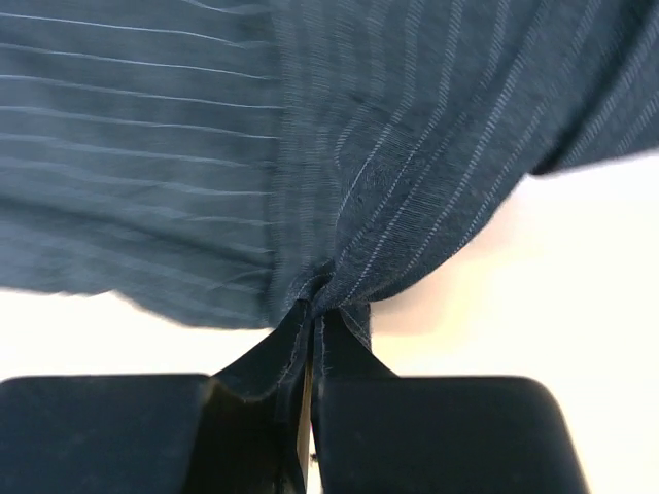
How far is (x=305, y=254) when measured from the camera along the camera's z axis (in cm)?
18.3

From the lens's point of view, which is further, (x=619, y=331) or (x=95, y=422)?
(x=619, y=331)

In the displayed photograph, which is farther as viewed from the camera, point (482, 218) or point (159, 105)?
point (159, 105)

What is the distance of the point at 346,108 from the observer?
16.2 centimetres

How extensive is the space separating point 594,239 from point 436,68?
8.8 cm

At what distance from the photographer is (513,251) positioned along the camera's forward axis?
6.50 inches

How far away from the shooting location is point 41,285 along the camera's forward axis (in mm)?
243

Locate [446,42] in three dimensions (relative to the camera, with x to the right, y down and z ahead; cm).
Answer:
(3.9, -7.0, 13.7)

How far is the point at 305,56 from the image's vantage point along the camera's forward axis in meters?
0.16

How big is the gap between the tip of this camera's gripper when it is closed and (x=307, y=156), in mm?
63

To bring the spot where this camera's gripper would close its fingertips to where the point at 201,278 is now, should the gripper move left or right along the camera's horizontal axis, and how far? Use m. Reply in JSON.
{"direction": "left", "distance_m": 0.061}

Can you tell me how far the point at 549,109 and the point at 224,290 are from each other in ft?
0.52

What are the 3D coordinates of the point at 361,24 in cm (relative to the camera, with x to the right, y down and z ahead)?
(1.1, -8.1, 14.5)

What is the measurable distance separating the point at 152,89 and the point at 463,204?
0.470 ft

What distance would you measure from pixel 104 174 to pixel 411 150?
0.15 metres

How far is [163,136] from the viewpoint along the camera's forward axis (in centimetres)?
18.9

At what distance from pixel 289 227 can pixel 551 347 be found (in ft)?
0.42

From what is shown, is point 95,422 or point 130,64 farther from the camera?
point 130,64

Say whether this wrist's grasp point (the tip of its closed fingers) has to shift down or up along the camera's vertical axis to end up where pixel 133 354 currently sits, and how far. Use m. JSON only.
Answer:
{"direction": "down", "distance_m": 0.050}

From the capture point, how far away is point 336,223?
17.3 cm

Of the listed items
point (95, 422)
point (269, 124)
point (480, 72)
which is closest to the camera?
point (95, 422)

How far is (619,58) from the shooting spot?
0.12 m

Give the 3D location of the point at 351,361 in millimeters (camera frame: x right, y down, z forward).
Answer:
(4, 23, 84)

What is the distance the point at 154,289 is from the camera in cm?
21.3

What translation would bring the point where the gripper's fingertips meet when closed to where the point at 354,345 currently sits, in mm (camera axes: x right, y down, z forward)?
(11, 3, -55)

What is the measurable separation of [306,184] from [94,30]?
0.11 meters

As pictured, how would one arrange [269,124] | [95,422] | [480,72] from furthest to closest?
[269,124], [480,72], [95,422]
